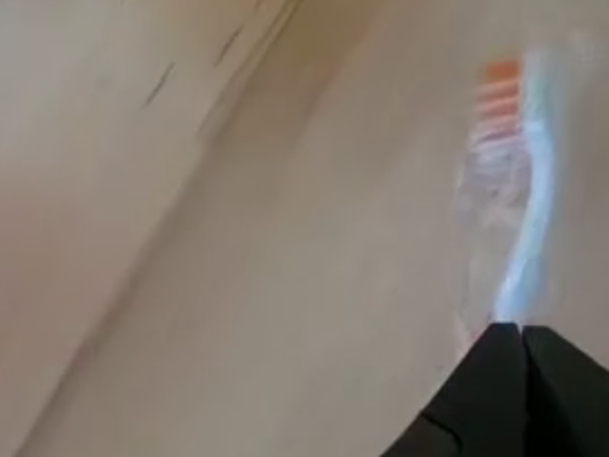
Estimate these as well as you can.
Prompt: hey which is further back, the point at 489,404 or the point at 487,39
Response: point at 487,39

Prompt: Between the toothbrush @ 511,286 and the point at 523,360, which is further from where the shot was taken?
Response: toothbrush @ 511,286

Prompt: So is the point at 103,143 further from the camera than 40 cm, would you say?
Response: no

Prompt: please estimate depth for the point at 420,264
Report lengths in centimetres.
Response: 17.9

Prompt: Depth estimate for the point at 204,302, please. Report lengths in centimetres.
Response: 19.2

